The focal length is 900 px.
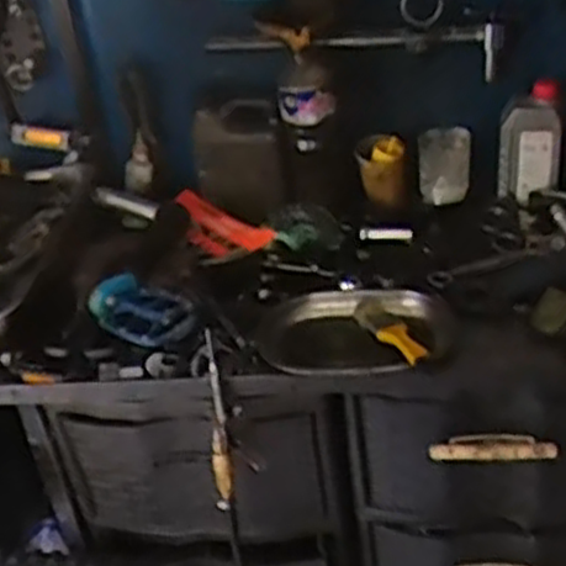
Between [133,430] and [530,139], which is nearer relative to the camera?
[133,430]

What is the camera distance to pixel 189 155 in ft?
4.209

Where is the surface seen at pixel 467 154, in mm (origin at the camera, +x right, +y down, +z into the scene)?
(262, -181, 1256)

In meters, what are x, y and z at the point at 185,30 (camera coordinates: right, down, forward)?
(-0.130, -0.337, 1.187)

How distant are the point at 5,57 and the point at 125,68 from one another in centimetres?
16.4

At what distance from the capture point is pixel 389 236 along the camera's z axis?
116.7 centimetres

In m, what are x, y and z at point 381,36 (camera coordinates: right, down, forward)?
(0.129, -0.324, 1.162)

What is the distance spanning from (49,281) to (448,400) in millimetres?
493

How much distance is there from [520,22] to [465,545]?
0.680m

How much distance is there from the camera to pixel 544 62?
117.4 cm

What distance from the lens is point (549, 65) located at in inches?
46.18

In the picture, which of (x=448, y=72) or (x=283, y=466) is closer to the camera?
(x=283, y=466)

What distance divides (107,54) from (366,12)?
363mm

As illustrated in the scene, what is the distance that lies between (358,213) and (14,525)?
2.977ft

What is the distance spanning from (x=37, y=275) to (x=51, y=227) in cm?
7.4

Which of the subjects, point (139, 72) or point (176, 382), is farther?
point (139, 72)

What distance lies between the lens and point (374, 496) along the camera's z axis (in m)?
1.127

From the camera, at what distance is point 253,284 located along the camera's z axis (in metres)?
1.172

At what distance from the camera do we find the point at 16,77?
1.243 metres

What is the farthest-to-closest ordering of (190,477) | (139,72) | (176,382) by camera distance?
(139,72), (190,477), (176,382)

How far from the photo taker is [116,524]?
1210 mm

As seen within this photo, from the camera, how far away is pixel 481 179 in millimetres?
1257

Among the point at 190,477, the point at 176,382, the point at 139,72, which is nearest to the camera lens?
the point at 176,382
